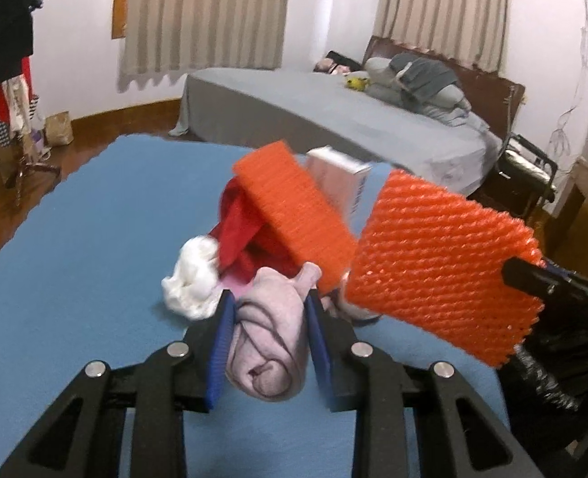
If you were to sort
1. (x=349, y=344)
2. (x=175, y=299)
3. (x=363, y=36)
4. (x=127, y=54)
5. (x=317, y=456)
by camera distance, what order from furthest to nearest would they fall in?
(x=363, y=36) → (x=127, y=54) → (x=175, y=299) → (x=317, y=456) → (x=349, y=344)

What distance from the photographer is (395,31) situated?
7.220ft

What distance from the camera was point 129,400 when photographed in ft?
0.19

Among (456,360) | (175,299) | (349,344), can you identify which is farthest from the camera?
(456,360)

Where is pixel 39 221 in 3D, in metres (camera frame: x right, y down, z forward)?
(-0.343, -0.021, 0.258)

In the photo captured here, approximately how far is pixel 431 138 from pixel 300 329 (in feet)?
4.07

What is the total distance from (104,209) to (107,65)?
2.17 m

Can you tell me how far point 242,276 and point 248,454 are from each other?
0.459 ft

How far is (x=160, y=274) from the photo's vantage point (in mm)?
244

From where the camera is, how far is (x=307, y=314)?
4.24 inches

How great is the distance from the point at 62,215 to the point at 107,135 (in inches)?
79.84

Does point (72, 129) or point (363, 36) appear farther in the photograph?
point (363, 36)

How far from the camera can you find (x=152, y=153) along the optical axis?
43.7 cm

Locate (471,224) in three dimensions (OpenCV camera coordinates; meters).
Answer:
(0.109, -0.008, 0.144)

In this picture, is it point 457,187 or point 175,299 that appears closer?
point 175,299

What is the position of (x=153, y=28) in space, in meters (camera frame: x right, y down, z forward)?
(-1.066, -1.664, 1.499)

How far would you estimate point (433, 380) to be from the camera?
6.5 cm

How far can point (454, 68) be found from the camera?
1.96 meters

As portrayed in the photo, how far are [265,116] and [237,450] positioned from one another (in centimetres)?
123.9

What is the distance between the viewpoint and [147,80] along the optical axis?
1818mm

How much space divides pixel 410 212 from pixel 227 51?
2630mm

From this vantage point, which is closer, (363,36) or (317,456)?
(317,456)

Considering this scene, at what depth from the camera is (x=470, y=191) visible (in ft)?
4.89
